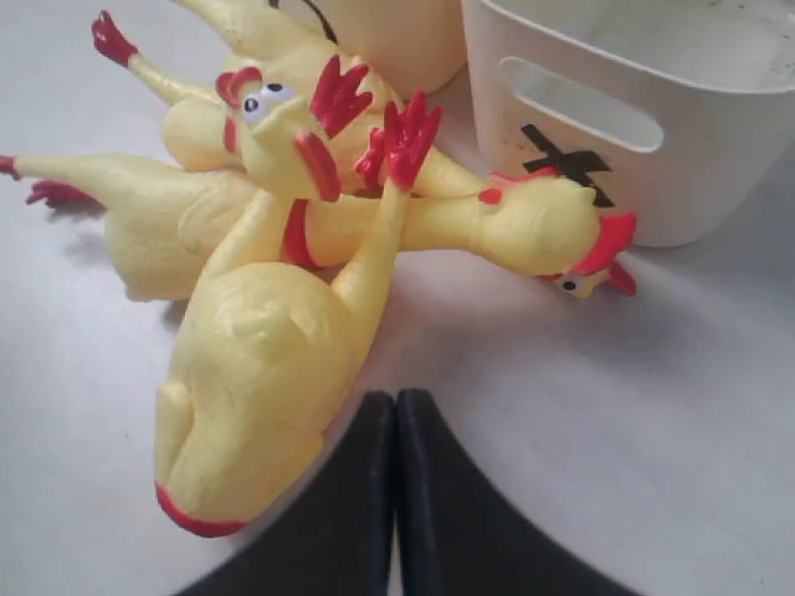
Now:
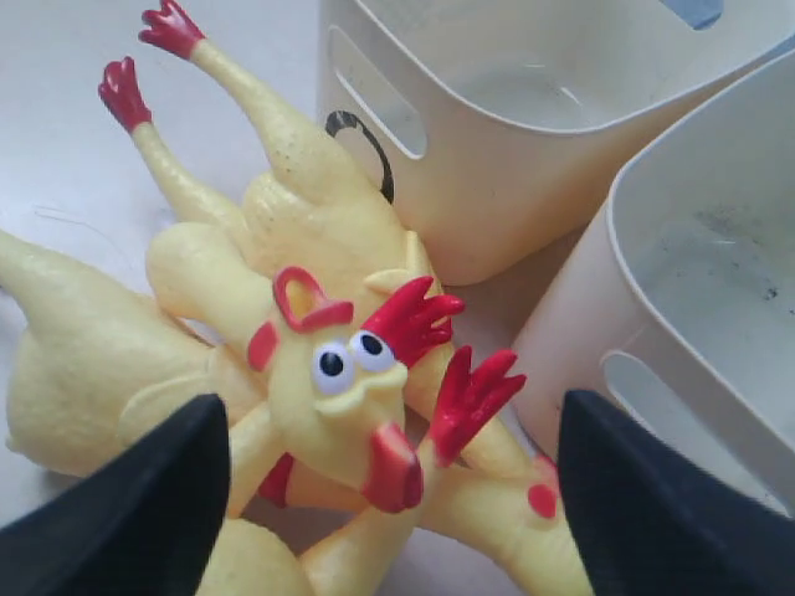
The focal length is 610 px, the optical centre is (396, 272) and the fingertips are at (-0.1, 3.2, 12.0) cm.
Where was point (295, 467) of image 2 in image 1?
[306, 225]
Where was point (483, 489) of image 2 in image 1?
[445, 205]
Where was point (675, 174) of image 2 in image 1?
out of view
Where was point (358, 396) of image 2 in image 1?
[273, 117]
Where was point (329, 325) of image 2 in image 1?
[245, 86]
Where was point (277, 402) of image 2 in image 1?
[244, 157]
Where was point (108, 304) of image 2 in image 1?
[144, 169]
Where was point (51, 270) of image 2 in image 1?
[100, 162]
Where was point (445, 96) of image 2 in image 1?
out of view
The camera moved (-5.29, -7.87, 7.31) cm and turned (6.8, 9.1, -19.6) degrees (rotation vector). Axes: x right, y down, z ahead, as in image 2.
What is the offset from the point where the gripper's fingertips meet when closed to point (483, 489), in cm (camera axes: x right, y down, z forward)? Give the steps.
Same point in image 1: (445, 205)
Lens distortion: small
With the camera's turn undone = (445, 205) rotated by (-6.8, -9.1, 19.6) degrees = (357, 280)
Disparity in y = 280 - 489 = -209 px
Pixels from centre = 280 - 272 = 8 px
Depth = (focal length * move down - pixels from centre * move ahead) / disparity = (610 * (-7.87) - 8 * 7.31) / (-209) = (-4800.7 - 58.48) / (-209) = -4859.18 / (-209) = 23.2 cm
Right of the camera = (x - centre x) * depth / focal length = (483 - 396) * 23.2 / 610 = 3.3 cm
Down from the camera = (y - centre y) * depth / focal length = (489 - 272) * 23.2 / 610 = 8.3 cm
From the fingertips = (right, down, depth) - fingertips = (3.3, 8.3, 23.2) - (-0.1, 3.2, 12.0) = (3.4, 5.1, 11.2) cm
Would the fingertips close on that exact spot? no
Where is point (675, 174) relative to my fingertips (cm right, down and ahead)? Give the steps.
Same point in image 1: out of view, so can't triangulate
Depth by eye ~ 31.4 cm
Right of the camera ~ 14.2 cm
Down from the camera ~ -5.0 cm
From the fingertips = (right, down, depth) - fingertips = (14.2, -5.0, 31.4) - (-0.1, 3.2, 12.0) = (14.3, -8.2, 19.4) cm
Would the fingertips close on that exact spot? no
